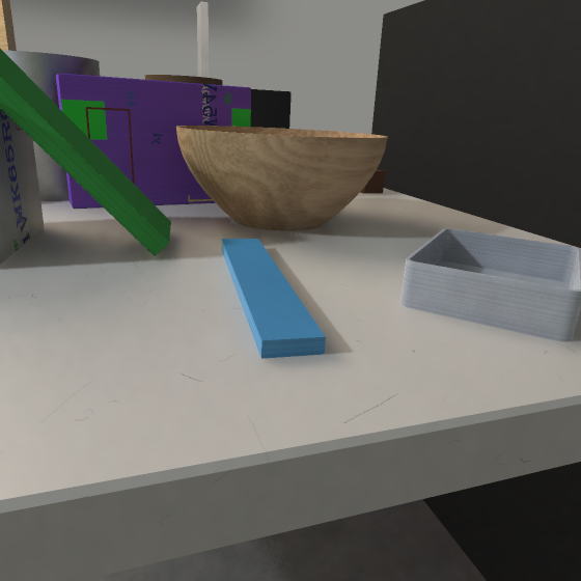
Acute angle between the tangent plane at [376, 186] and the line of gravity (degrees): 0
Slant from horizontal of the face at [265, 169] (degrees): 67
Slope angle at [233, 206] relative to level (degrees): 47
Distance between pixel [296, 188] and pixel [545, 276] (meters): 0.168
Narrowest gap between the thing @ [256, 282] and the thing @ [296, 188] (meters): 0.038
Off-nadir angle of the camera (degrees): 70
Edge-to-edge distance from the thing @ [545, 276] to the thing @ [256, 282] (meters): 0.054
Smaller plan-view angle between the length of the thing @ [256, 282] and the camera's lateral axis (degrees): 77
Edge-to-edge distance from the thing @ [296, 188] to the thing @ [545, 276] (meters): 0.080
